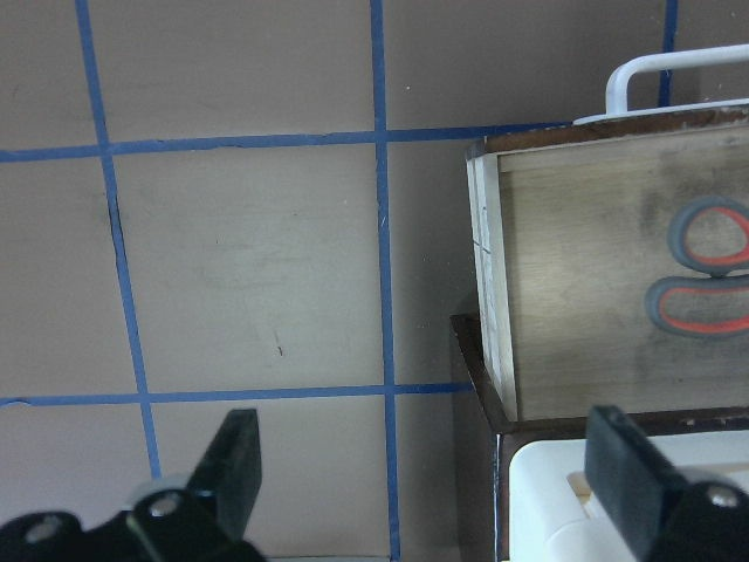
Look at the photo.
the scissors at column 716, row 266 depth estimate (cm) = 36.8
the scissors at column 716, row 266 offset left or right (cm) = right by 20.8
